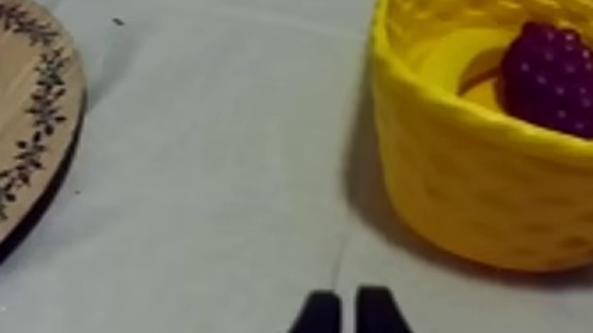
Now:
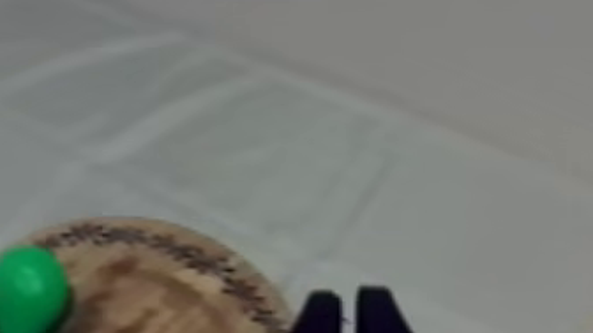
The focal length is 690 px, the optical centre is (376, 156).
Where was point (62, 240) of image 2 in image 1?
out of view
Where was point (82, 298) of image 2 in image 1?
out of view
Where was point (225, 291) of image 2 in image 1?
out of view
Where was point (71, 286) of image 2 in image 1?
out of view
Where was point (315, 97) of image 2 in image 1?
out of view
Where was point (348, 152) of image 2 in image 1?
out of view
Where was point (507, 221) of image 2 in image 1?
out of view
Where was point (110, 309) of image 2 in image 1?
out of view
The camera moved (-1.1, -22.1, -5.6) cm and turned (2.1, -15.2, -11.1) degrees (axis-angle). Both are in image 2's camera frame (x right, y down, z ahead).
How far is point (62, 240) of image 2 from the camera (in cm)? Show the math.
Same point in image 1: out of view, so can't triangulate
Estimated depth ≈ 52.9 cm
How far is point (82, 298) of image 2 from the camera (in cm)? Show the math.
Same point in image 1: out of view, so can't triangulate
Estimated depth ≈ 50.2 cm
